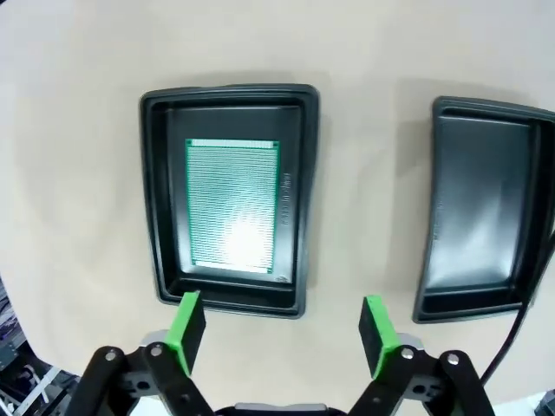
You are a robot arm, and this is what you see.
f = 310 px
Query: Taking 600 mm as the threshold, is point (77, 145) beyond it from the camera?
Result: no
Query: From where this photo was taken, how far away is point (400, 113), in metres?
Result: roughly 0.225 m
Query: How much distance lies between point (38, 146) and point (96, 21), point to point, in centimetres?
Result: roughly 15.8 cm
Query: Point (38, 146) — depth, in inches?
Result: roughly 11.0 in
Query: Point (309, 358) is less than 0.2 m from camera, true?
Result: no
